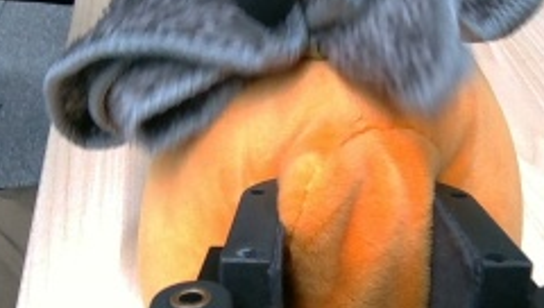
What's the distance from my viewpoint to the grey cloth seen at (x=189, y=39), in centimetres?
10.9 cm.
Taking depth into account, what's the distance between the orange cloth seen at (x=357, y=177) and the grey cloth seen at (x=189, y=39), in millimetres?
50 mm.
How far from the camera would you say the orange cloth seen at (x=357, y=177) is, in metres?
0.085 m.
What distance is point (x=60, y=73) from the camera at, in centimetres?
13.5 cm.
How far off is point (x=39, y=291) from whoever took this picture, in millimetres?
191 mm.
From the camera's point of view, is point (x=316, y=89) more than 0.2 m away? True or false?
False.
